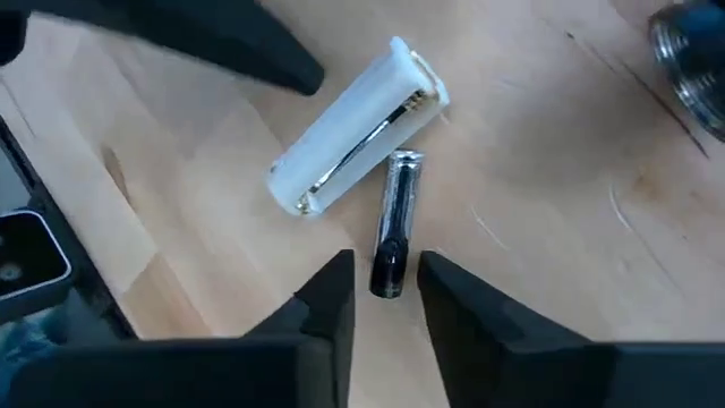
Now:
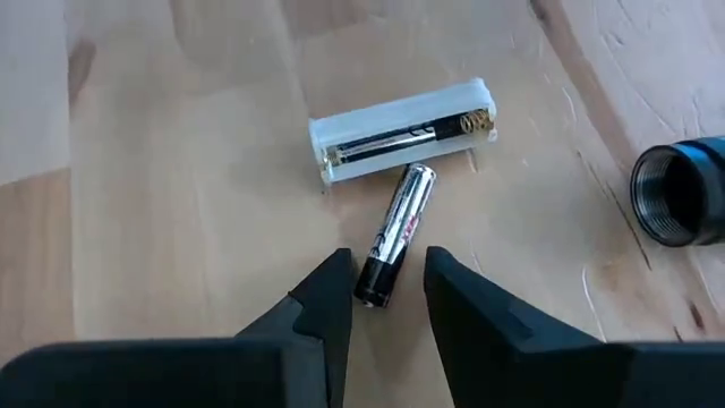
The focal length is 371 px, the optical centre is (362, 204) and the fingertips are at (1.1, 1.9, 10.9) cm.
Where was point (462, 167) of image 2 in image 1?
[441, 127]
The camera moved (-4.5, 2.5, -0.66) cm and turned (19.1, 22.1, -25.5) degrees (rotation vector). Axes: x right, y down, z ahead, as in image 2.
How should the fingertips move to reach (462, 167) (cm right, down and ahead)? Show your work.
In image 1: (441, 127)
Lens distortion: small
Corrected for the turn = (441, 127) rotated by (-19.1, -22.1, 25.5) degrees = (297, 259)
Disparity in x = 297 − 462 = -165 px
Pixels from centre = 297 − 362 = -65 px
Depth = (focal length × move right − pixels from centre × move ahead) / disparity = (371 × (-4.5) − (-65) × (-0.66)) / (-165) = (-1669.5 − 42.9) / (-165) = -1712.4 / (-165) = 10.4 cm
Right of the camera = (x − centre x) × depth / focal length = (462 − 362) × 10.4 / 371 = 2.8 cm
Down from the camera = (y − centre y) × depth / focal length = (167 − 204) × 10.4 / 371 = -1.0 cm
Offset = (right, down, depth) − fingertips = (2.8, -1.0, 10.4) − (1.1, 1.9, 10.9) = (1.7, -2.9, -0.5) cm
Would closing now pinch that exact spot? no
